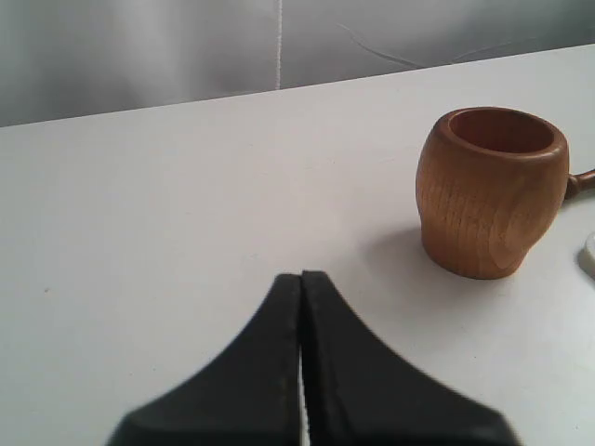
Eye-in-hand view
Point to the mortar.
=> [490, 190]
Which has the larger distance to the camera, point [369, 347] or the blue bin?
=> This image doesn't seem to have a blue bin in it.
